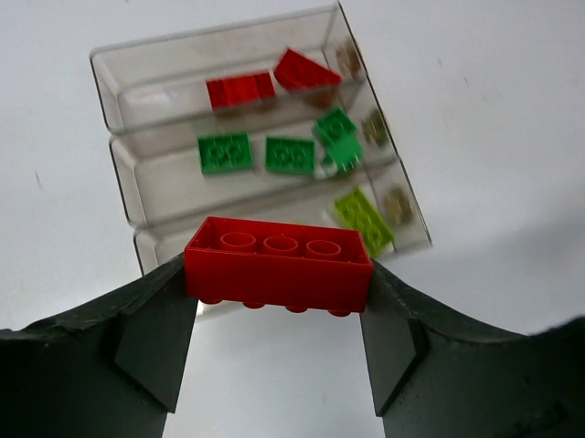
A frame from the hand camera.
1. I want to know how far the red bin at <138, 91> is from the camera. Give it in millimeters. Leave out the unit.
353
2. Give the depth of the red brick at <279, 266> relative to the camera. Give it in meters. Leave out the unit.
0.118
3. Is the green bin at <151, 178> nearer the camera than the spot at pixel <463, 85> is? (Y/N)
Y.
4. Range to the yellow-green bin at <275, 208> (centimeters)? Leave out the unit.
34.9
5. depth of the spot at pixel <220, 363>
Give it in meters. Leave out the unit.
0.314
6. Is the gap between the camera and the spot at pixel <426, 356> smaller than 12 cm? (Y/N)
Y.
